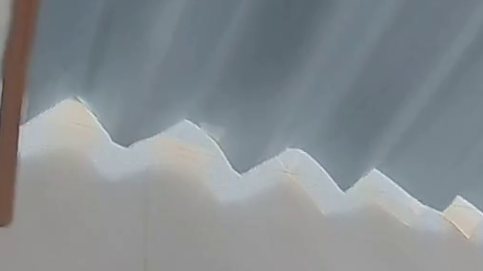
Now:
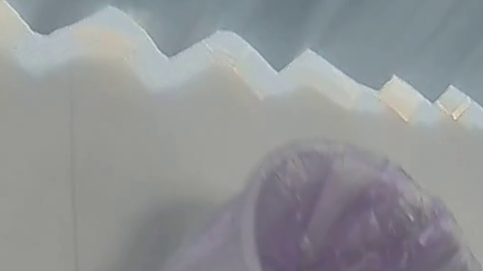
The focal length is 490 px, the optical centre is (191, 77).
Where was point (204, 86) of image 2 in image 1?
[271, 201]
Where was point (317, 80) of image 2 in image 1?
[381, 198]
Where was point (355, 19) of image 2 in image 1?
[421, 140]
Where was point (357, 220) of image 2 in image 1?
out of view
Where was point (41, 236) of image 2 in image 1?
out of view
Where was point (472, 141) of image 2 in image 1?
out of view
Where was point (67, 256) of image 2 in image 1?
out of view
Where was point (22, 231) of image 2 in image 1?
out of view
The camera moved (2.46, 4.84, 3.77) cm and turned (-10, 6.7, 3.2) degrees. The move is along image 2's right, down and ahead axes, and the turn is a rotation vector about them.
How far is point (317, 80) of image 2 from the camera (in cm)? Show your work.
In image 1: (381, 198)
Lens distortion: too large to triangulate
Depth by eye ≈ 95.4 cm
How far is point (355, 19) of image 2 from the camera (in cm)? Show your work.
In image 1: (421, 140)
Lens distortion: too large to triangulate
Depth by eye ≈ 89.1 cm
